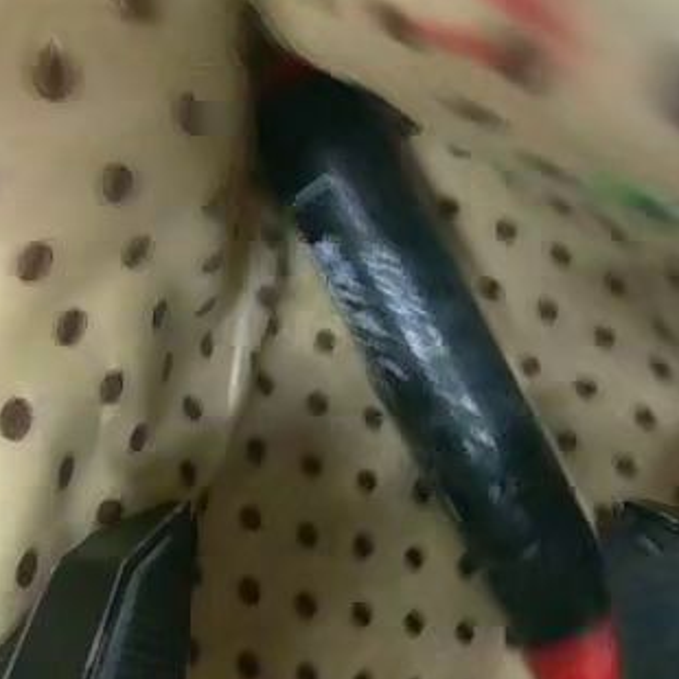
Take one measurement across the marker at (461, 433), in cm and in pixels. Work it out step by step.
Actual span ≈ 1.7 cm
Endpoints: (414, 458), (525, 401)
Span in the image = √((525 − 414)² + (458 − 401)²) = 125 px
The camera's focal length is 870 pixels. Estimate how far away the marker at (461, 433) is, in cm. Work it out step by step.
Depth = focal length × actual span / span in the image = 870 × 1.7 / 125 = 11.8 cm
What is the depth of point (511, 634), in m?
0.125
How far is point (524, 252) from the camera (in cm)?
12.7
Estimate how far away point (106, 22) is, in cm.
7.3
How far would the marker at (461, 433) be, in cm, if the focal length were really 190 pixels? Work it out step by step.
Depth = focal length × actual span / span in the image = 190 × 1.7 / 125 = 2.6 cm
